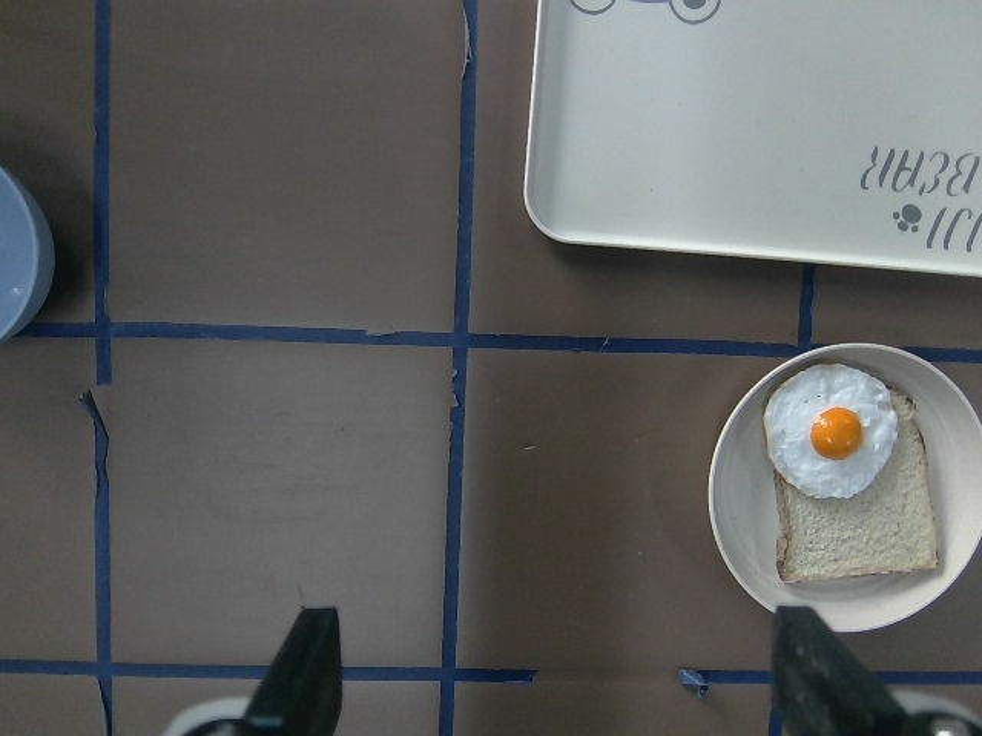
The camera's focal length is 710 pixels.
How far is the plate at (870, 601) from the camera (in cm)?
49.6
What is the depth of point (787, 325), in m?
0.498
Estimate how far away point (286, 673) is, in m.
0.119
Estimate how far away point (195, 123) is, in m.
0.472
